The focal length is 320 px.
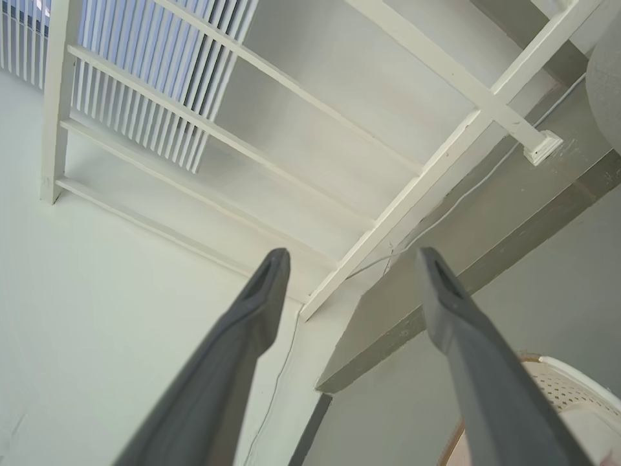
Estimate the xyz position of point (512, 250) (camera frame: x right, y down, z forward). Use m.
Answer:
(0.440, 0.039, 0.648)

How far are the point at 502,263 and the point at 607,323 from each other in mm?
244

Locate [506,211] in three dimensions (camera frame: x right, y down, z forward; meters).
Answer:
(0.442, -0.047, 0.674)

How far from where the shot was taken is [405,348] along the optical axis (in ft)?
2.90

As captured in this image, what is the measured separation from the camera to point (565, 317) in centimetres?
50.7

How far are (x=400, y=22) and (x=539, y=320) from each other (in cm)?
61.7

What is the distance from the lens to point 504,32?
679 millimetres

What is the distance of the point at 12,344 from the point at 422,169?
1.20 m

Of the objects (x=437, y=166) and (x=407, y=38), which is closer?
(x=407, y=38)

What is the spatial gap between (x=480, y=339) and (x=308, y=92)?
699 millimetres

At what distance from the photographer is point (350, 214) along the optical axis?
835 mm

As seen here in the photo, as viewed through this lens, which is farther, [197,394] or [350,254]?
[350,254]

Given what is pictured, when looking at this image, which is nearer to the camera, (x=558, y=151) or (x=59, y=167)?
(x=558, y=151)

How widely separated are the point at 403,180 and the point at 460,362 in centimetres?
99.6

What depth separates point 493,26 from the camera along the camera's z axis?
2.400ft

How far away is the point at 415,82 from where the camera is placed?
33.18 inches

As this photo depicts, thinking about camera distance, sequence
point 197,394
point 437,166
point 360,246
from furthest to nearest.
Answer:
1. point 360,246
2. point 437,166
3. point 197,394

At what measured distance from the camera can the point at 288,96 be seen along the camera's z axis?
93.0 cm

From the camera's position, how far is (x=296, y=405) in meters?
1.11

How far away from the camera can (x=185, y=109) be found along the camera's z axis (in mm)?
761

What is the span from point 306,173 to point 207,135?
1.109 ft

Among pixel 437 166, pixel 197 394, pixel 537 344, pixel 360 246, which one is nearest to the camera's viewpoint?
pixel 197 394

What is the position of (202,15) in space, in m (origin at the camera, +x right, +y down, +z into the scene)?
(-0.247, -0.501, 0.737)
